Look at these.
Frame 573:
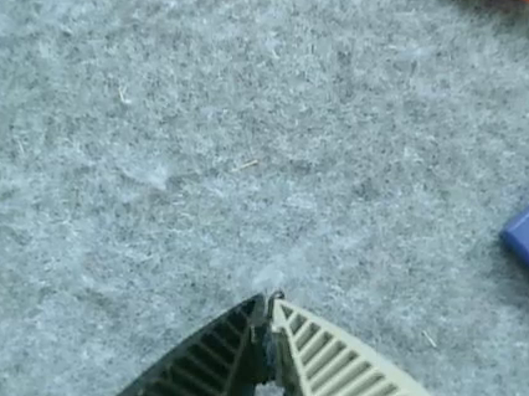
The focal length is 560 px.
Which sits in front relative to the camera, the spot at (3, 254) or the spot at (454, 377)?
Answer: Closer: the spot at (454, 377)
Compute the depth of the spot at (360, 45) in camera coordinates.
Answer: Somewhere near 13.5 centimeters.
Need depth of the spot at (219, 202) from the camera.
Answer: Close to 13.8 centimeters.
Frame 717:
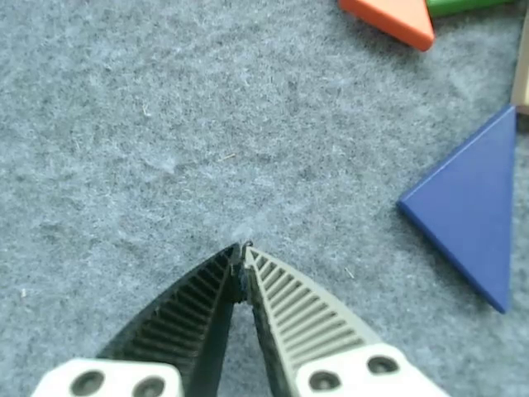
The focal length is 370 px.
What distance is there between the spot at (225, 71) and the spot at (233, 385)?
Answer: Somewhere around 11.2 centimeters.
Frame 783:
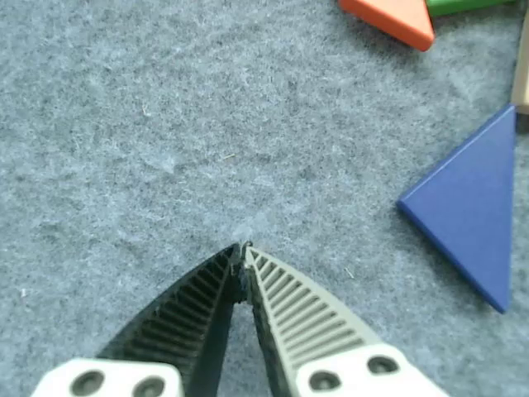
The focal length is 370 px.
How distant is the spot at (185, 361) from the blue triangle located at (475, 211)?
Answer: approx 9.6 centimeters
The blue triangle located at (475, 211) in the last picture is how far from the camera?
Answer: The camera is 11.7 centimeters from the blue triangle located at (475, 211) in the last picture.
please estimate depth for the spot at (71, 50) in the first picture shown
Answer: 14.8 centimeters.
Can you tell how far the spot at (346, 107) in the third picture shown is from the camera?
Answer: It's 13.2 centimeters away.
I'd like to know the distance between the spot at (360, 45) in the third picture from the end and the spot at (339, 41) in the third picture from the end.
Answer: My estimate is 0.5 centimeters.
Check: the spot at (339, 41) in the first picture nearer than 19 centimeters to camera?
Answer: Yes
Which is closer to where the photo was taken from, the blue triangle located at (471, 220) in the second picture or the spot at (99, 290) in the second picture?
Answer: It's the blue triangle located at (471, 220) in the second picture.
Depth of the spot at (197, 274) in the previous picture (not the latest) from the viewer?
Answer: Looks like 11.2 centimeters.
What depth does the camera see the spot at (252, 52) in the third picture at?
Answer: Depth: 13.7 centimeters.
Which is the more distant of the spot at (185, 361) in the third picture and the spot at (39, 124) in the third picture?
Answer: The spot at (39, 124) in the third picture is further away.
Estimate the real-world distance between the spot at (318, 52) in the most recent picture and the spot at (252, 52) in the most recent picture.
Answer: Looks like 2.4 centimeters.
